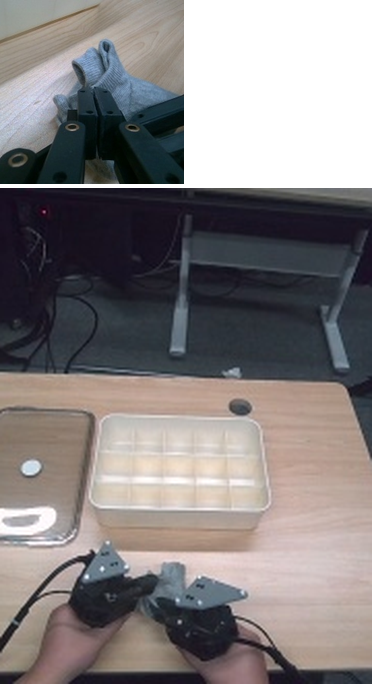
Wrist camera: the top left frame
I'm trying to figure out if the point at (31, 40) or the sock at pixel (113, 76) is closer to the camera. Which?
sock at pixel (113, 76)
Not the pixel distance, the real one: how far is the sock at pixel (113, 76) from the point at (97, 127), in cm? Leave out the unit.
4.2
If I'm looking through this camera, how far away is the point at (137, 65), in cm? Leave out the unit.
18.8
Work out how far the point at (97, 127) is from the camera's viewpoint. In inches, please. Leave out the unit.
2.9
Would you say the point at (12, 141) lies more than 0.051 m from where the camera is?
yep
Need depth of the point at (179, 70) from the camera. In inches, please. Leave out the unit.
8.2
